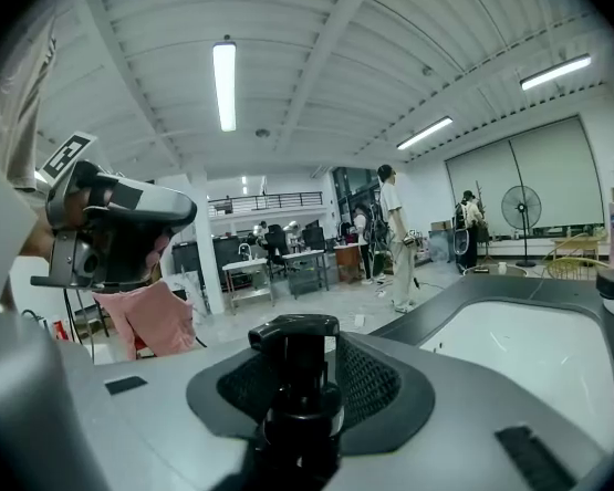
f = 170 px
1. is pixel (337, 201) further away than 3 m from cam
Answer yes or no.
yes
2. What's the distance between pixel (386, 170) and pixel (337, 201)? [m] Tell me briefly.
It's about 3.55 m.
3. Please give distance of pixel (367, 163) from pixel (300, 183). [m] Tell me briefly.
It comes to 2.23 m.
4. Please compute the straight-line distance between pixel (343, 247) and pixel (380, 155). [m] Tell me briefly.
Close to 2.59 m.
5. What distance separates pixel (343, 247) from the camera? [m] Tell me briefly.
3.24 m from the camera.
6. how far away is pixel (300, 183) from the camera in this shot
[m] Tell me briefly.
Estimated at 5.23 m.
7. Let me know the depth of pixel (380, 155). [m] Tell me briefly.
Around 3.71 m.
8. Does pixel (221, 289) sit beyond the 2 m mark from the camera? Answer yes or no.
yes
